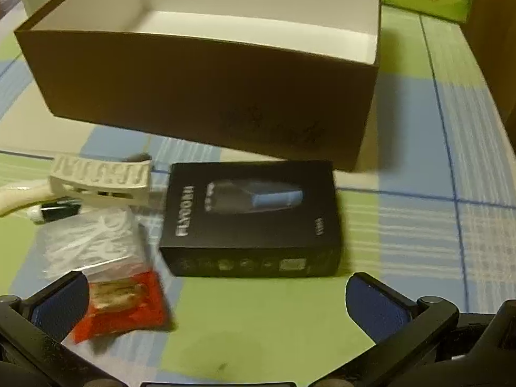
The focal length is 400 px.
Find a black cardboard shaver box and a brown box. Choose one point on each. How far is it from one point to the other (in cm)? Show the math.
Black cardboard shaver box: pixel (266, 219), depth ~ 26.9 cm
Brown box: pixel (246, 45), depth ~ 27.0 cm
Offset across the image ~ 12.4 cm
Depth offset = 27.0 - 26.9 = 0.1 cm
Distance = sqrt(offset across the image**2 + depth offset**2) = sqrt(12.4**2 + 0.1**2) = 12.4 cm
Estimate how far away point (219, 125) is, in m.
0.348
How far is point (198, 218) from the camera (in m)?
0.275
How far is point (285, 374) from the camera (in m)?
0.240
